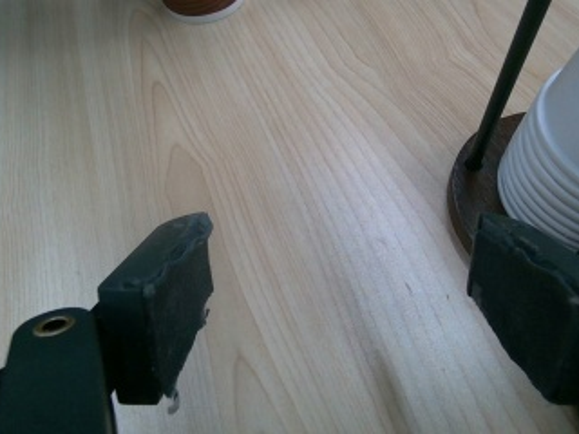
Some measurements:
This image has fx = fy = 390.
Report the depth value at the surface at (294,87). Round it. approximately 24 cm
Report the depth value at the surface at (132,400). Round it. approximately 7 cm
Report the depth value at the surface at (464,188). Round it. approximately 18 cm
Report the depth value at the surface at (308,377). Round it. approximately 16 cm
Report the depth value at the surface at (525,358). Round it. approximately 8 cm
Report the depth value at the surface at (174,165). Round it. approximately 22 cm
